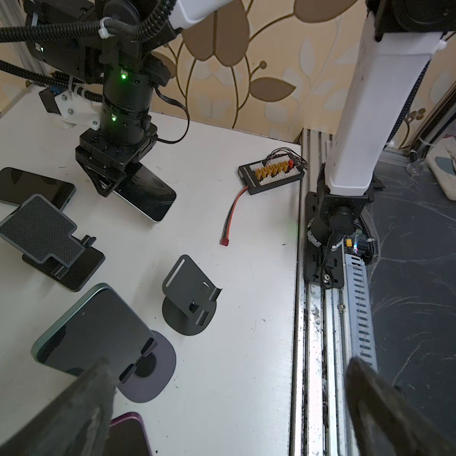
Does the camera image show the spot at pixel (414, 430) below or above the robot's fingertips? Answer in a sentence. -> In the camera image, the spot at pixel (414, 430) is below the robot's fingertips.
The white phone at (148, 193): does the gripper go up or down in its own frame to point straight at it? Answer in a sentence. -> To aim directly at the white phone at (148, 193), the end effector must shift, in its own frame, down.
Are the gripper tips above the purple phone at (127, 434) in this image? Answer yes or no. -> Yes.
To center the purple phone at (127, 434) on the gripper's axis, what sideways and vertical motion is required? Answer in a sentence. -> It's 89 mm to the left and 159 mm down.
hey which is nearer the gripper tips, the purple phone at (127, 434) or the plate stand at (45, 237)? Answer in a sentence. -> The purple phone is the closer one.
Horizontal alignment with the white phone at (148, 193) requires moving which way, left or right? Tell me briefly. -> Left, that's it.
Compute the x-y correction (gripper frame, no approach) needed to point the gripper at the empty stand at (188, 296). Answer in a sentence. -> To center the empty stand at (188, 296) on the tool axis, the gripper moves 58 mm to the left and 147 mm down.
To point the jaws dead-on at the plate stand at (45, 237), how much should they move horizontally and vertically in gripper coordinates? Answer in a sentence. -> The alignment correction needed for the plate stand at (45, 237) in gripper coordinates is 253 mm to the left and 81 mm down.
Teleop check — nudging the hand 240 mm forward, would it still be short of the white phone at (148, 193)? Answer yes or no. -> yes
